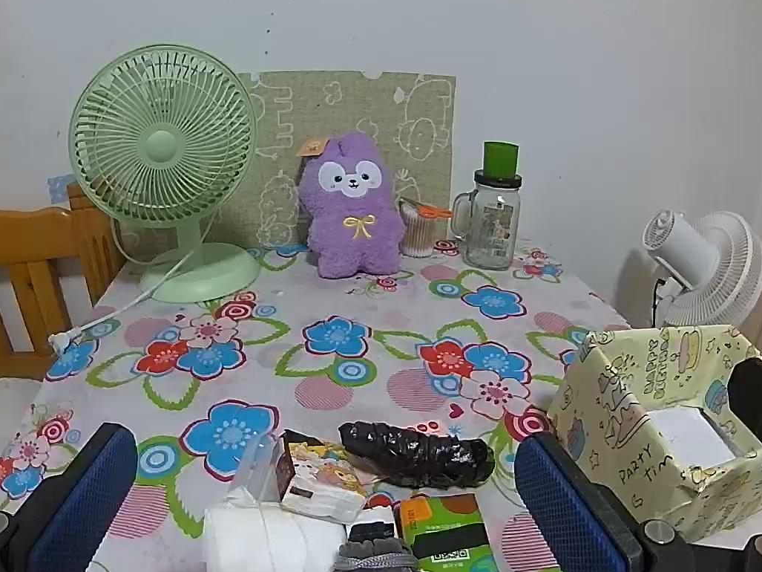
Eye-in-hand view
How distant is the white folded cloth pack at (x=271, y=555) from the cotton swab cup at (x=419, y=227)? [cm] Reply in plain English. The distance separating the cotton swab cup at (x=419, y=227) and the white folded cloth pack at (x=271, y=555) is roughly 54.6 centimetres.
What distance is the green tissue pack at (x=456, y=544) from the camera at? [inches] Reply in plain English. The camera sees the green tissue pack at (x=456, y=544) at a depth of 9.4 inches.
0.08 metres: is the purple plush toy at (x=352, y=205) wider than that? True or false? True
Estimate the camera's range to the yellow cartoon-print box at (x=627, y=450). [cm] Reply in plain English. The distance from the camera to the yellow cartoon-print box at (x=627, y=450) is 23.1 centimetres.
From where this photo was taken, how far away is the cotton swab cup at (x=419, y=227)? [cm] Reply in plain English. The depth of the cotton swab cup at (x=419, y=227) is 67.7 centimetres.
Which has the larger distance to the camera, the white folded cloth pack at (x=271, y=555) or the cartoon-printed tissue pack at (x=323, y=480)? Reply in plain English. Seen from the camera, of the white folded cloth pack at (x=271, y=555) and the cartoon-printed tissue pack at (x=323, y=480) the further one is the cartoon-printed tissue pack.
